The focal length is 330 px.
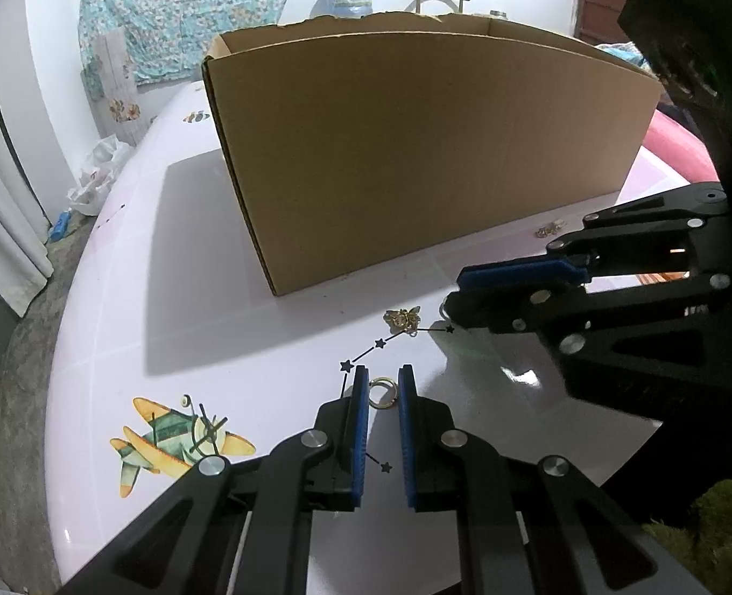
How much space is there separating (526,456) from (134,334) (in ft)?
0.644

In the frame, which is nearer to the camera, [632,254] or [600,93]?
[632,254]

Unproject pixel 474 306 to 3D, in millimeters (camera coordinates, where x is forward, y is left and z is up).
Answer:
(126, -43, -4)

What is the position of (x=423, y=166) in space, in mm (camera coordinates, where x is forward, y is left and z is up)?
(131, -24, 55)

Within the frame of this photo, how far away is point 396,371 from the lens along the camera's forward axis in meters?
0.134

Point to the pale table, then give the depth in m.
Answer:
(176,254), 0.182 m

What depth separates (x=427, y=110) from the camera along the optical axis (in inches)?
4.27

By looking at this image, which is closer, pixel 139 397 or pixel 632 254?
pixel 632 254

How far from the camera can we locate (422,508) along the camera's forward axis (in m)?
0.067

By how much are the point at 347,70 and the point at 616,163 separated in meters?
0.223

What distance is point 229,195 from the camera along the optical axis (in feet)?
0.719

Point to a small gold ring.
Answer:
[383,391]

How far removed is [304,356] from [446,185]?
0.100m

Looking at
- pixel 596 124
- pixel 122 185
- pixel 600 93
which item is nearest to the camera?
pixel 600 93

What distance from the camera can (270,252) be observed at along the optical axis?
0.447 ft

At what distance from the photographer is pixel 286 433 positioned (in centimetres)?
11.8

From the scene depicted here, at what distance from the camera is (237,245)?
184mm

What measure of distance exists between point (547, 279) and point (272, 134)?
108 millimetres

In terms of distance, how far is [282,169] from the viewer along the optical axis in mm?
109
